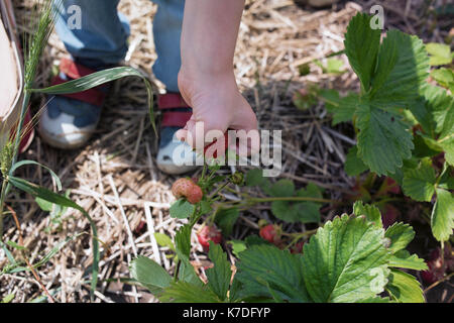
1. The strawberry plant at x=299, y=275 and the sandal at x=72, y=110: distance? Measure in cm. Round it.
43
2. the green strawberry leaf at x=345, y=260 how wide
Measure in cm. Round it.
7
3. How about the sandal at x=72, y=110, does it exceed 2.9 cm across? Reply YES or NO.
YES
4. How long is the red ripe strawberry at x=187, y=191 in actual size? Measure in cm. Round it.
3
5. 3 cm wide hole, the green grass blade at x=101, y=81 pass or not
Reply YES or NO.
YES
